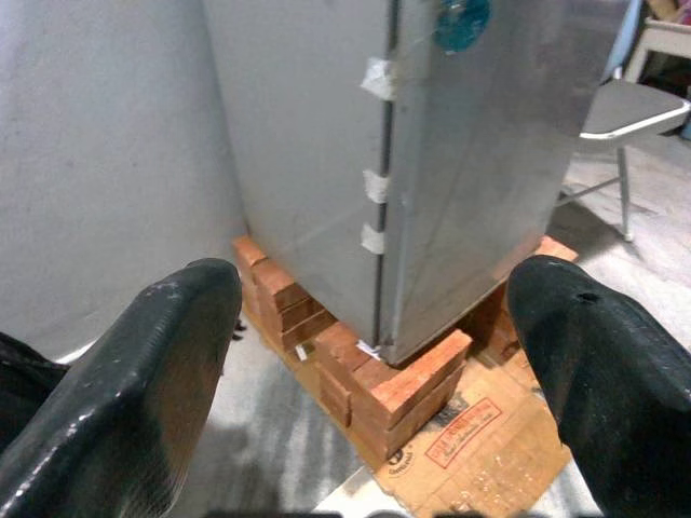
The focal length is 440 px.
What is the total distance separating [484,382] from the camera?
2.954 feet

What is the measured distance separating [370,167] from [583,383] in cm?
41.4

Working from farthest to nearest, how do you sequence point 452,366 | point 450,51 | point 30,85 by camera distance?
point 452,366
point 30,85
point 450,51

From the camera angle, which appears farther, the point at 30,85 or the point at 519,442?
the point at 519,442

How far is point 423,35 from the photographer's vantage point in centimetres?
36.2

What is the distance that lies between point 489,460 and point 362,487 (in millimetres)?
236

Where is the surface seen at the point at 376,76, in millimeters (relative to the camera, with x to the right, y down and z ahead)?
(24, -166, 397)

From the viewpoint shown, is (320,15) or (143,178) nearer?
(320,15)

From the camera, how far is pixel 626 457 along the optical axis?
0.213 feet

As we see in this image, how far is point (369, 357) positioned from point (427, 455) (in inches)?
9.60

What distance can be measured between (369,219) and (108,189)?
50.9 centimetres

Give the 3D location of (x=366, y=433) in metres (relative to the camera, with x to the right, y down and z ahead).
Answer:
(0.029, 0.300, 0.749)

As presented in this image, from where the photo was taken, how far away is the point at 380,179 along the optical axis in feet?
1.538

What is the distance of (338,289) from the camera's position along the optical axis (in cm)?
68.3

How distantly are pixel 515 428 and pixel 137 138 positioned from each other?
869 millimetres

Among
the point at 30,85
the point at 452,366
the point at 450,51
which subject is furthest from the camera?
the point at 452,366

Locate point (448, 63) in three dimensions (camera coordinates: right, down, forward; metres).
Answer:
(0.090, -0.178, 0.395)

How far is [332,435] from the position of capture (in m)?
0.825

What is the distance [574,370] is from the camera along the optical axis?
76mm

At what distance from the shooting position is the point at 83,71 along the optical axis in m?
0.644

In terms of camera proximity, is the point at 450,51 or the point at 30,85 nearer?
the point at 450,51

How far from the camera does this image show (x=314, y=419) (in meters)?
0.846

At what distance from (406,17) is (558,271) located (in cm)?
32.6
